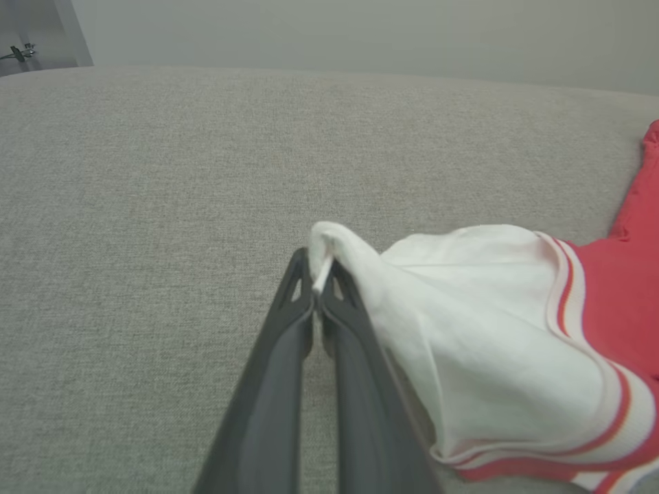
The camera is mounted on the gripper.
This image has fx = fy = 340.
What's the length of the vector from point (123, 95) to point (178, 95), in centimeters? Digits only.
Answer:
5.0
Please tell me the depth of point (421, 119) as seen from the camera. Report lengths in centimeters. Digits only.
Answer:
29.6
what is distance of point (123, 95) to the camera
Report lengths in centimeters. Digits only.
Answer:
28.2
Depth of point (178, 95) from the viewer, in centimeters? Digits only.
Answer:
29.0
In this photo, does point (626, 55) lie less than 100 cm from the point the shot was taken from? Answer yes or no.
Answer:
yes
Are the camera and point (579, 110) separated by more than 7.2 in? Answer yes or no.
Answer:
yes
